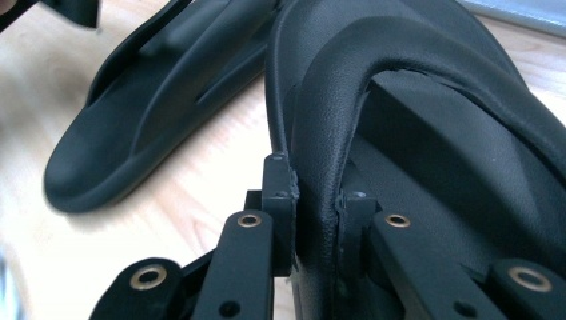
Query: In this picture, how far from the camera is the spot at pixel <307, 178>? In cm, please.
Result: It's roughly 9.1cm from the lens.
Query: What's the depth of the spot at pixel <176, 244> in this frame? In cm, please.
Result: Looks like 19.1cm.
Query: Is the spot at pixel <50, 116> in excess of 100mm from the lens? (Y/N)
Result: Y
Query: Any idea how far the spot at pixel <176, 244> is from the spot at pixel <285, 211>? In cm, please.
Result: Approximately 14.1cm.
